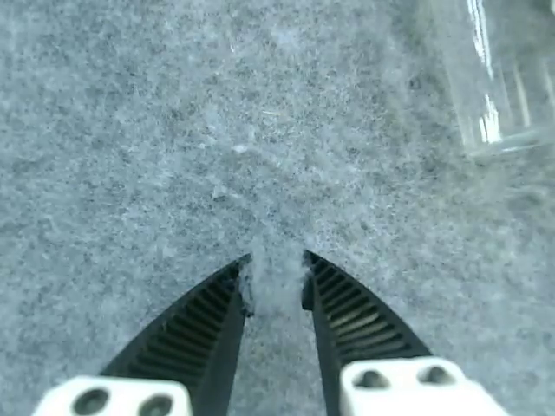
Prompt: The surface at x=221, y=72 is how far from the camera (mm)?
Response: The surface at x=221, y=72 sits about 141 mm away.

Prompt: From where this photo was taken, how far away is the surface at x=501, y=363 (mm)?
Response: Around 132 mm.

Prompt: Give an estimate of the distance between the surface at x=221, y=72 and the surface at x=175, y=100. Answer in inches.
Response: It's about 0.8 in.

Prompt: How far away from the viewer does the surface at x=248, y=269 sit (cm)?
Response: The camera is 12.9 cm from the surface at x=248, y=269.

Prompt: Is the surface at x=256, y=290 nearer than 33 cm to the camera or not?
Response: yes

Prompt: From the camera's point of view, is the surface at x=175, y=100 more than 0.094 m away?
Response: yes

